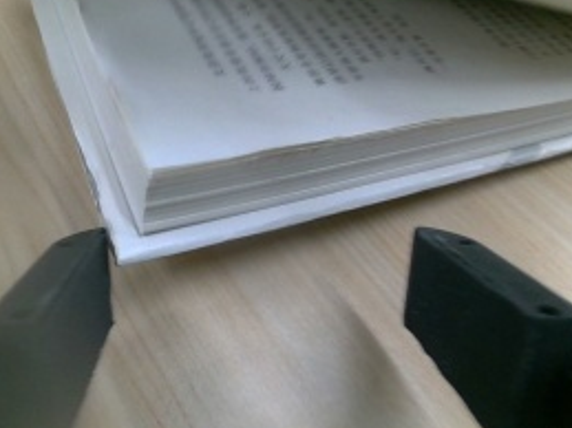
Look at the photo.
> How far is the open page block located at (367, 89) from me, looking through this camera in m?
roughly 0.138 m
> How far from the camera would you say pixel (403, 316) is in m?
roughly 0.120 m
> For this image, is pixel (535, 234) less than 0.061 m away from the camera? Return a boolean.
false
